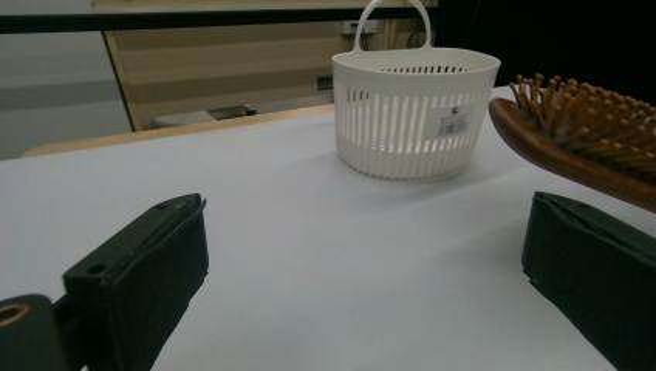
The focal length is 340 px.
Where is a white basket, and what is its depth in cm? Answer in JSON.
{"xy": [413, 93], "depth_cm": 27.3}
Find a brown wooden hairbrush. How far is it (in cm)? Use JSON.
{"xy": [577, 127], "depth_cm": 16.6}
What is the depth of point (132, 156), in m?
0.366
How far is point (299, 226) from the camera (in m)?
0.262
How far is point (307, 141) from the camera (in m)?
0.405
